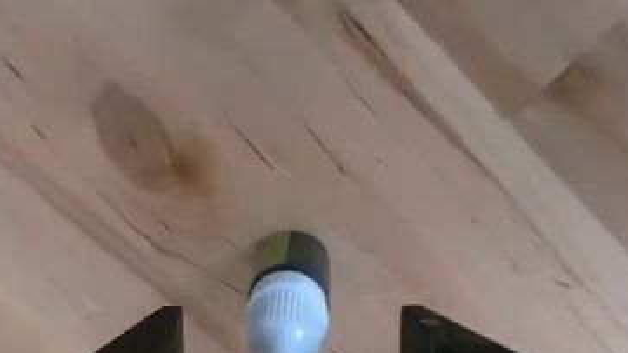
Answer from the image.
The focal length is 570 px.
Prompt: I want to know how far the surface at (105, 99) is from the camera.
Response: About 5.4 inches.

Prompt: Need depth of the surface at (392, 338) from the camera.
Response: About 6.0 inches.

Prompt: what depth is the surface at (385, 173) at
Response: About 5.5 inches.

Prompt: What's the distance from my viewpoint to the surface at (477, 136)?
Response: About 5.4 inches.

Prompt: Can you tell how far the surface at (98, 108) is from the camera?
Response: About 5.4 inches.

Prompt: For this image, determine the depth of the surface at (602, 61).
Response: About 5.2 inches.

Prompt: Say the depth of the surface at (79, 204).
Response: About 5.6 inches.

